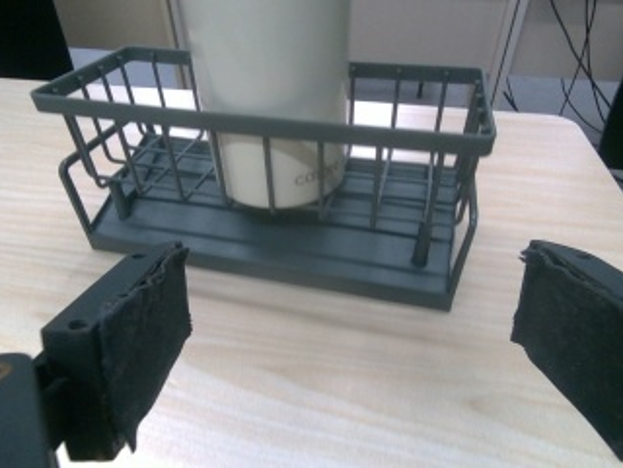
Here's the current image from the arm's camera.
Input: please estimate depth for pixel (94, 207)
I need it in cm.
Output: Roughly 32.1 cm.
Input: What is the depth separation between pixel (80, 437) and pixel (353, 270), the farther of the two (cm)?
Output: Roughly 17.6 cm.
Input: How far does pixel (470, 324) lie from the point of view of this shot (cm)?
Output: Roughly 23.2 cm.
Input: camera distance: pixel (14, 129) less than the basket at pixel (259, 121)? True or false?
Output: False.
